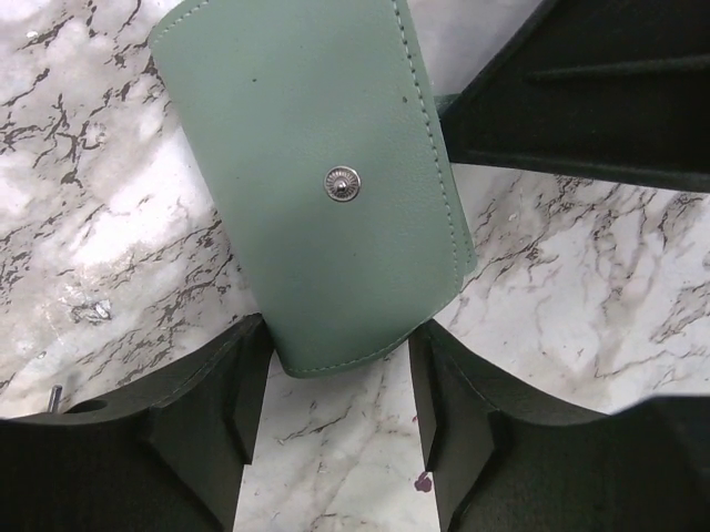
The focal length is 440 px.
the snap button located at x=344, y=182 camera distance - 12.0 cm.
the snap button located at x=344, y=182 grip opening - 1.0 cm.
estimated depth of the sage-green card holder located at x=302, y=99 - 11.5 cm.
